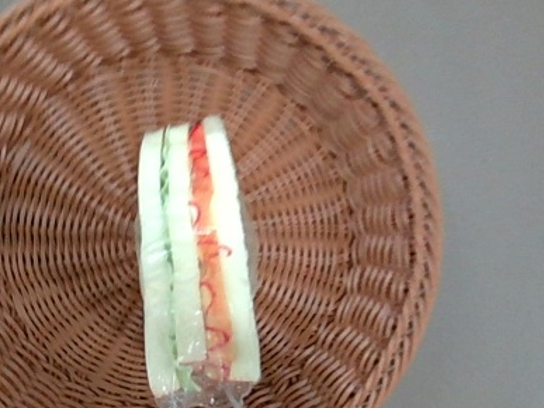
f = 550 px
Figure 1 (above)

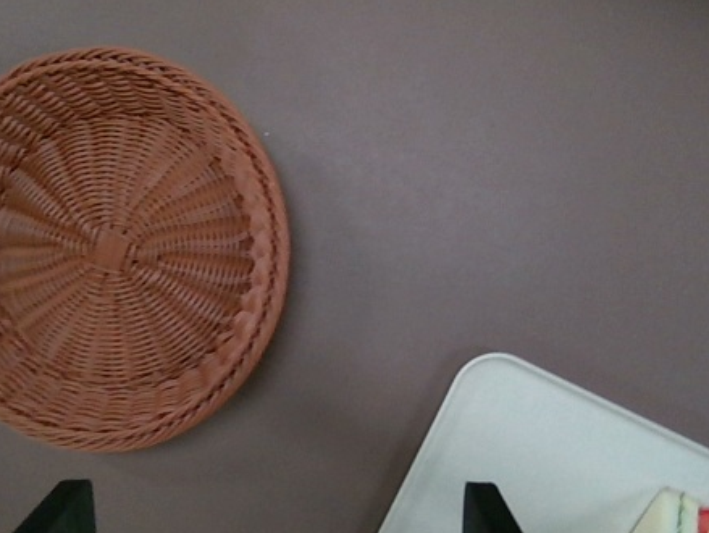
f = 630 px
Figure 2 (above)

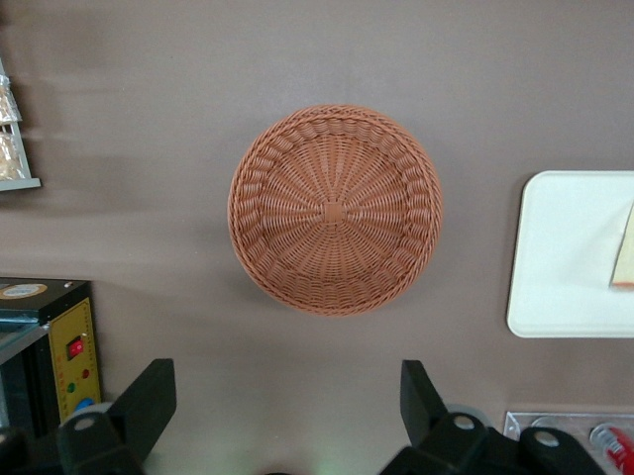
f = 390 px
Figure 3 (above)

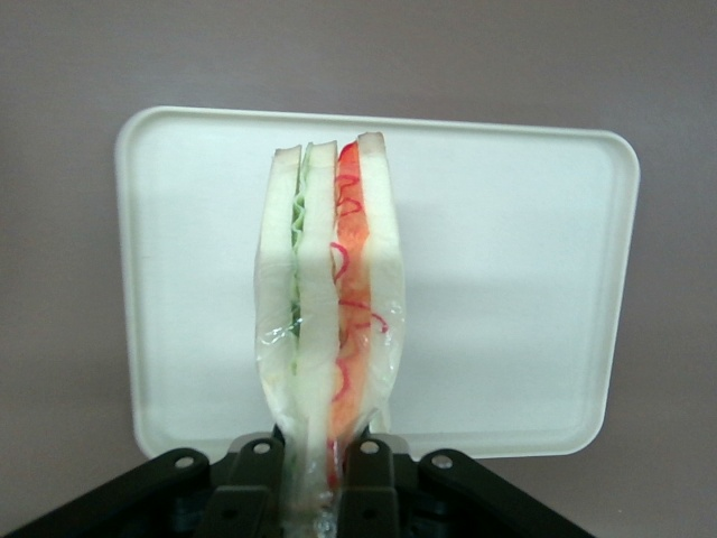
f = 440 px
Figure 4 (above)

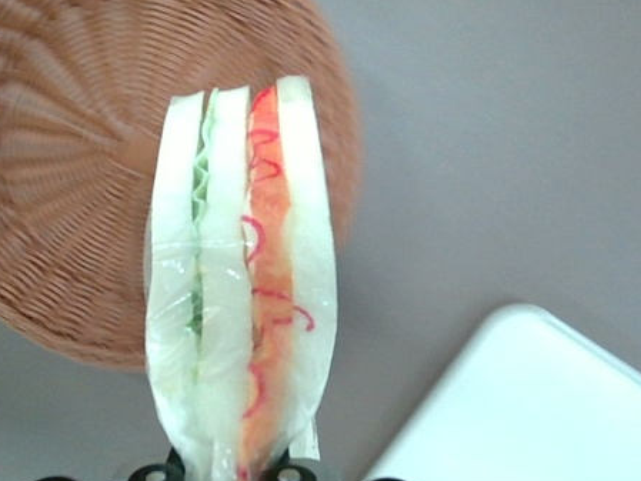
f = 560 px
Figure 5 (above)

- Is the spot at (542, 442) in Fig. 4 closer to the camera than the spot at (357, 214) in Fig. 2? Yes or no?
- Yes.
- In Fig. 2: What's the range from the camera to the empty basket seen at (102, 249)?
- Approximately 48.7 centimetres.
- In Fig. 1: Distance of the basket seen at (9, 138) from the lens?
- Approximately 30.5 centimetres.
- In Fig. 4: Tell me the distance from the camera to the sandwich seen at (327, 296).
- Approximately 13.4 centimetres.
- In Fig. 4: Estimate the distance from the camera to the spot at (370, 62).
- Approximately 30.7 centimetres.
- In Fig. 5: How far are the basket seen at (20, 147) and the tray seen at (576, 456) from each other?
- Approximately 48.5 centimetres.
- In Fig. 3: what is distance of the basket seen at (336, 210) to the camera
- Approximately 56.4 centimetres.
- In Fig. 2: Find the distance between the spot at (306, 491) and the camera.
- Approximately 48.5 centimetres.
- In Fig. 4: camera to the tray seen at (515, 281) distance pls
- Approximately 34.5 centimetres.
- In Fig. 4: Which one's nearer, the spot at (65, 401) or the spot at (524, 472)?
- The spot at (65, 401).
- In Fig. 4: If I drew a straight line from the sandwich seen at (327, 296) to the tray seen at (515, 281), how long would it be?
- Approximately 24.9 centimetres.
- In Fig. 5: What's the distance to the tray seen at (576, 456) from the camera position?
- Approximately 44.9 centimetres.
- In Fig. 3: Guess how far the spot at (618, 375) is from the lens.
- Approximately 64.2 centimetres.
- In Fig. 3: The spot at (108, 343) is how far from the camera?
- Approximately 63.0 centimetres.
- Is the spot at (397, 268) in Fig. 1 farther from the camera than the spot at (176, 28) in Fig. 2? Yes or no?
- No.
